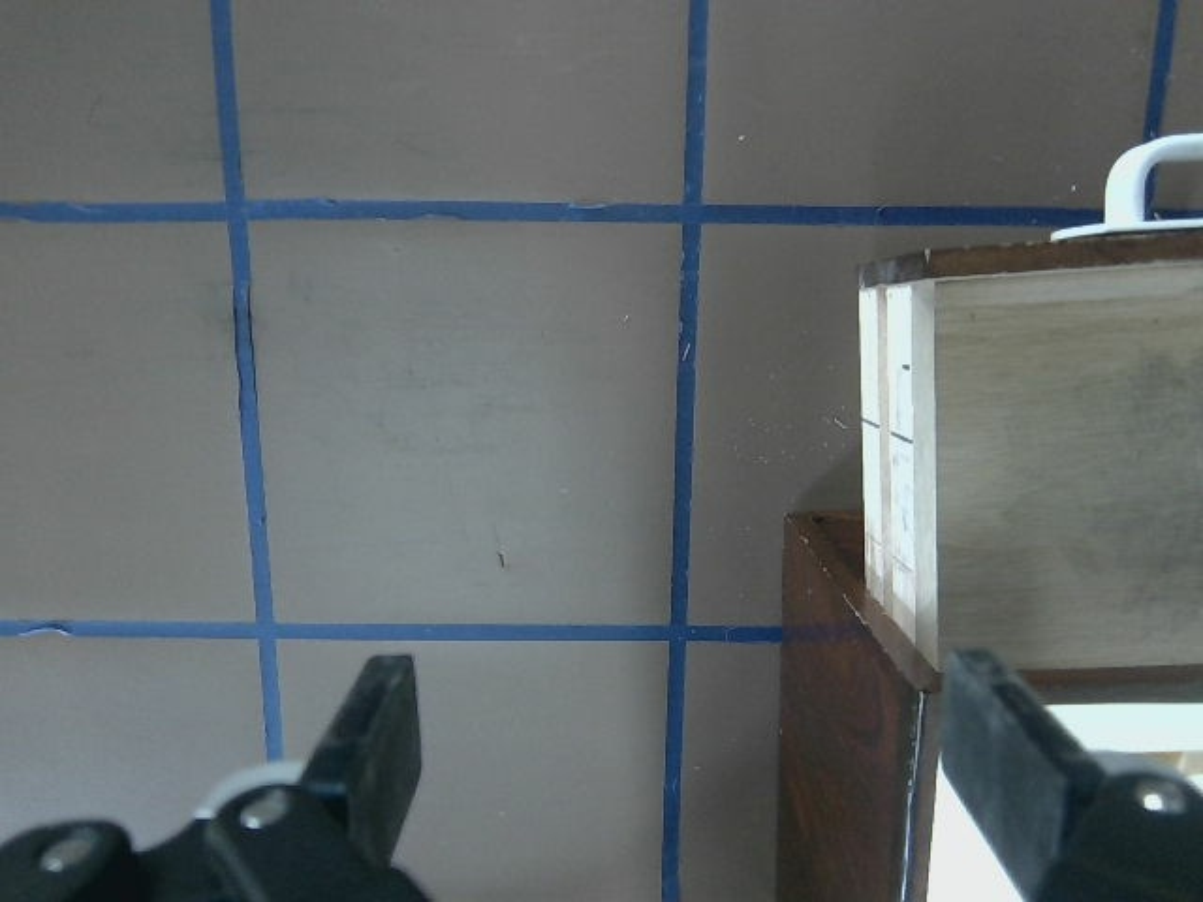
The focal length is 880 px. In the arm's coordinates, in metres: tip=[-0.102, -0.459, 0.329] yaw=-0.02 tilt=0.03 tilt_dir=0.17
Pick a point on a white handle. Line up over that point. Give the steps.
White handle: at (1175, 149)
Spot straight below the gripper: (633, 399)
Error right in the picture: about 0.190 m
Error up in the picture: about 0.109 m
Picture right, in the arm's axes = (cos(yaw), sin(yaw)) = (cos(-0.02), sin(-0.02)) = (1.000, -0.020)
Picture up, in the arm's axes = (-sin(yaw), cos(yaw)) = (0.020, 1.000)
Move = error right * picture right + error up * picture up = 0.190 * (1.000, -0.020) + 0.109 * (0.020, 1.000) = (0.192, 0.105) m
Goal = tip + move = (-0.102, -0.459) + (0.192, 0.105) = (0.090, -0.354) m
Length of the move = sqrt(0.192^2 + 0.105^2) = 0.219 m
Lined up before moving (within 0.02 m)? 0.219 >= 0.02, so no
